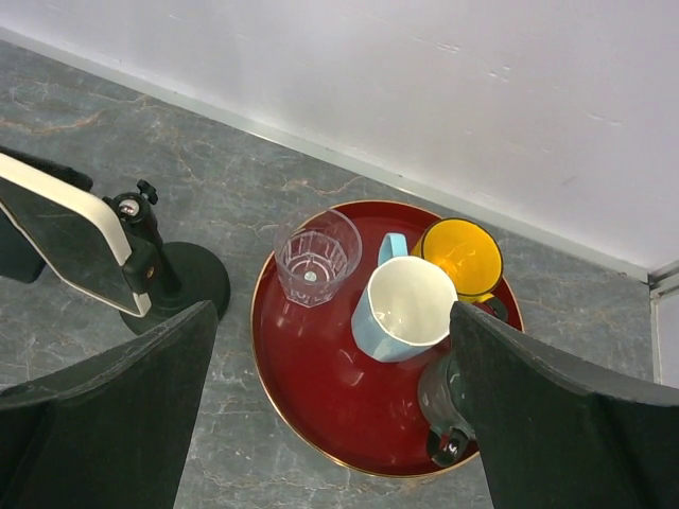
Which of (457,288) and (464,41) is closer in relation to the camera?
(464,41)

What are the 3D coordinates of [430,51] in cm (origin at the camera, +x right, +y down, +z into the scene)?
(9.5, -20.9, 42.2)

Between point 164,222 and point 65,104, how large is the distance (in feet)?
0.715

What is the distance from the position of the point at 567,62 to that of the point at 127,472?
0.461 meters

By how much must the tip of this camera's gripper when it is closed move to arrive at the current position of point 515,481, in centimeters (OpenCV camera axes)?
(4.4, 3.3, -5.2)

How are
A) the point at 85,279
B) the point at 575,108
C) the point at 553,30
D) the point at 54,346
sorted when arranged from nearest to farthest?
1. the point at 85,279
2. the point at 553,30
3. the point at 54,346
4. the point at 575,108

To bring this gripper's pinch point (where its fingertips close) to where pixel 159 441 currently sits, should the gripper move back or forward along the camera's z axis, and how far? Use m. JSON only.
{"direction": "back", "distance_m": 0.047}

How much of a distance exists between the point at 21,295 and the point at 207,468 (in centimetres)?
25.4

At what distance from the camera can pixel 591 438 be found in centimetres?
6.8

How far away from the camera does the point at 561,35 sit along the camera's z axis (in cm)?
37.1

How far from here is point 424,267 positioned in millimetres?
375

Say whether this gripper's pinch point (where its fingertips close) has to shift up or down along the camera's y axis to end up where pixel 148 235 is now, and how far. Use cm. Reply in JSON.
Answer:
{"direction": "up", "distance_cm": 3.5}

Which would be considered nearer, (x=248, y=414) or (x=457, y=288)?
(x=248, y=414)

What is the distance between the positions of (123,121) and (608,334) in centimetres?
66.8

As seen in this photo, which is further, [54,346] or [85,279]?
[54,346]

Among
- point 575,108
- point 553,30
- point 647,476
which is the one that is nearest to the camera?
point 647,476

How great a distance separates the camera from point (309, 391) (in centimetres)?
41.6

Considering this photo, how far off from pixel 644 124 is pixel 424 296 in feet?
0.937

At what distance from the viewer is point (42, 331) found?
0.401 meters

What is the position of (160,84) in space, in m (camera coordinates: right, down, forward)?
(-0.241, -0.233, 0.561)

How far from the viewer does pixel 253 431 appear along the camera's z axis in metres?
0.395

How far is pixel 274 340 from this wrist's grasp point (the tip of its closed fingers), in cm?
29.7

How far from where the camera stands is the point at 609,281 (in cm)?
54.8

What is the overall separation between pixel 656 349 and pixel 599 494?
575mm

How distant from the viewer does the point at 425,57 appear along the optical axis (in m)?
0.428

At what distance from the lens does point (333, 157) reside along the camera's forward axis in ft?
1.845

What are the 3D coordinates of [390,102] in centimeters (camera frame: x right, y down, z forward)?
(6.3, -18.0, 48.6)
